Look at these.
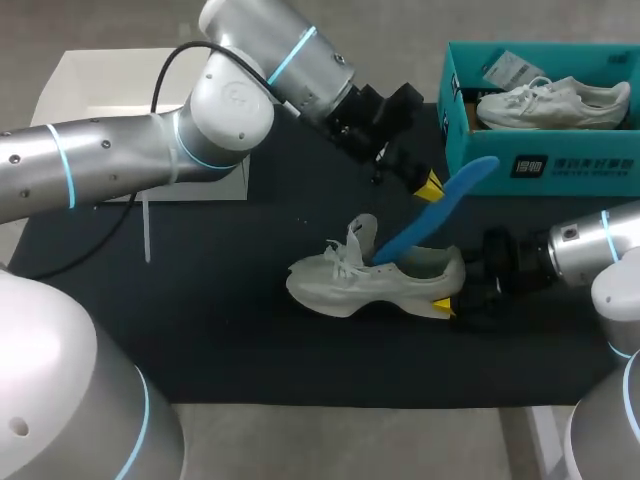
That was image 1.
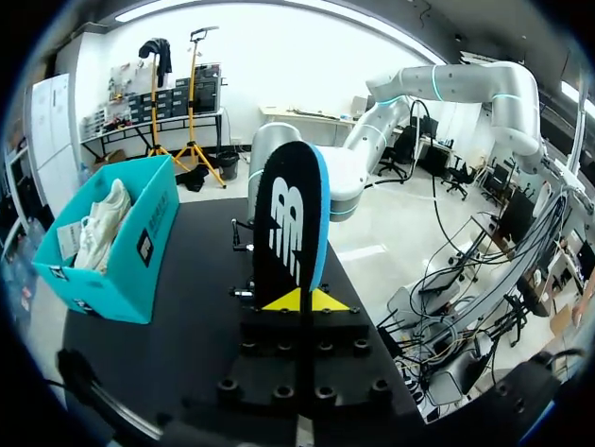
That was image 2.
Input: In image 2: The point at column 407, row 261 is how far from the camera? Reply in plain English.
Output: The point at column 407, row 261 sits 1.53 m from the camera.
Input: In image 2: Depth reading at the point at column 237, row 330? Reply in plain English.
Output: The estimated depth of the point at column 237, row 330 from the camera is 0.29 m.
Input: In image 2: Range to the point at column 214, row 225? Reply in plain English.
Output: Measured from the camera, the point at column 214, row 225 is 0.49 m away.
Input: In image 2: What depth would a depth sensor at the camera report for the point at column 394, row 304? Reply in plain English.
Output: The distance from the camera to the point at column 394, row 304 comes out to 0.94 m.
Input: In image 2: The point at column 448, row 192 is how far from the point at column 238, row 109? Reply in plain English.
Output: The straight-line distance between the point at column 238, row 109 and the point at column 448, row 192 is 3.96 m.
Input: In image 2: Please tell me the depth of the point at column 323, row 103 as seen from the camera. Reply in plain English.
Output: The scene depth at the point at column 323, row 103 is 2.69 m.
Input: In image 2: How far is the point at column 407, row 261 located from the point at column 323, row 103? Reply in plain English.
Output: The actual distance between the point at column 407, row 261 and the point at column 323, row 103 is close to 2.57 m.
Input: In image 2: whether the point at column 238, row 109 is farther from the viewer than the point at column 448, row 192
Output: no
